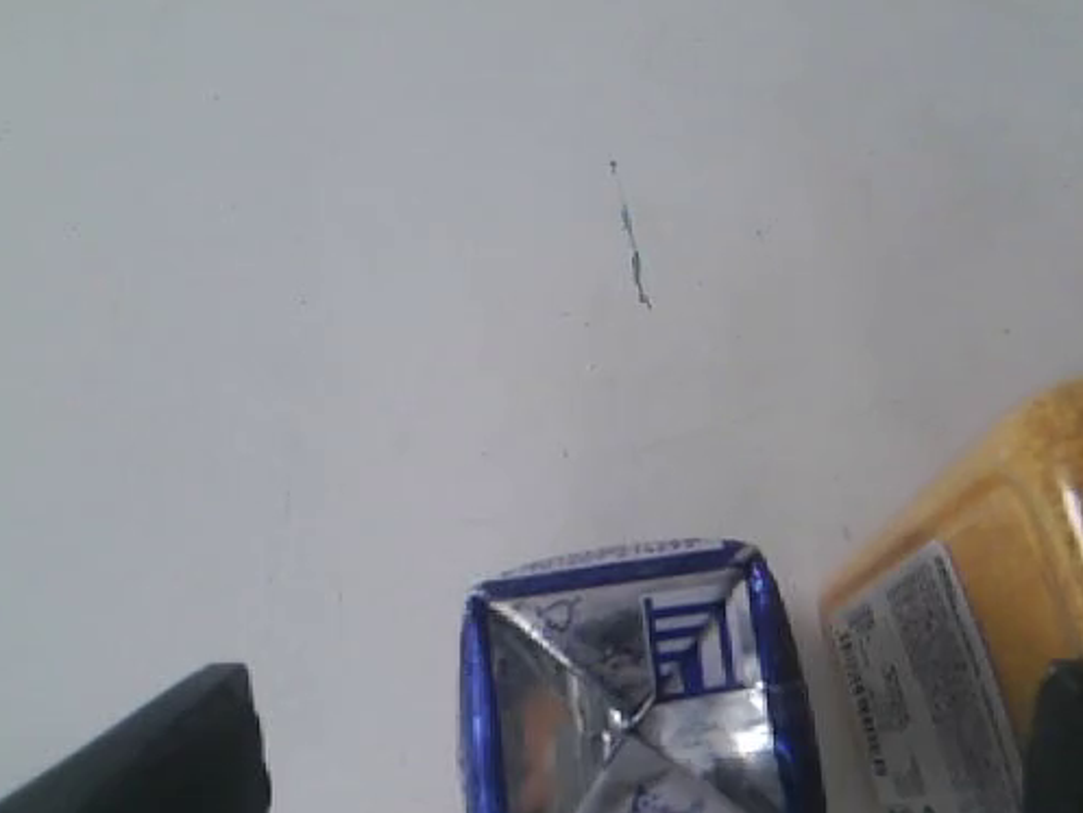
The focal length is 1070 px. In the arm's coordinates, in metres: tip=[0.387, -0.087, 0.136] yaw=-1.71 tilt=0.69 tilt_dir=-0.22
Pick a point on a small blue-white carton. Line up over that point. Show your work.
Small blue-white carton: pixel (639, 731)
Going straight down, the gripper lands at: (633, 753)
Gap right in the picture ~ 0.001 m
Gap up in the picture ~ 0.003 m
Picture right, in the arm's axes = (cos(yaw), sin(yaw)) = (cos(-1.71), sin(-1.71)) = (-0.139, -0.990)
Picture up, in the arm's axes = (-sin(yaw), cos(yaw)) = (0.990, -0.139)
Move = gap right * picture right + gap up * picture up = 0.001 * (-0.139, -0.990) + 0.003 * (0.990, -0.139) = (0.003, -0.001) m
Target = tip + move = (0.387, -0.087) + (0.003, -0.001) = (0.390, -0.088) m
Distance to move = sqrt(0.003**2 + (-0.001)**2) = 0.003 m
Already lined up (within 0.02 m)? 0.003 < 0.02, so yes
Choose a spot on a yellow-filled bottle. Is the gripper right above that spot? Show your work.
Yellow-filled bottle: pixel (1031, 635)
Going straight down, the gripper lands at: (633, 753)
Gap right in the picture ~ 0.046 m
Gap up in the picture ~ 0.012 m
Picture right, in the arm's axes = (cos(yaw), sin(yaw)) = (cos(-1.71), sin(-1.71)) = (-0.139, -0.990)
Picture up, in the arm's axes = (-sin(yaw), cos(yaw)) = (0.990, -0.139)
Move = gap right * picture right + gap up * picture up = 0.046 * (-0.139, -0.990) + 0.012 * (0.990, -0.139) = (0.005, -0.047) m
Target = tip + move = (0.387, -0.087) + (0.005, -0.047) = (0.392, -0.134) m
Distance to move = sqrt(0.005**2 + (-0.047)**2) = 0.047 m
Lined up (within 0.02 m)? 0.047 >= 0.02, so no
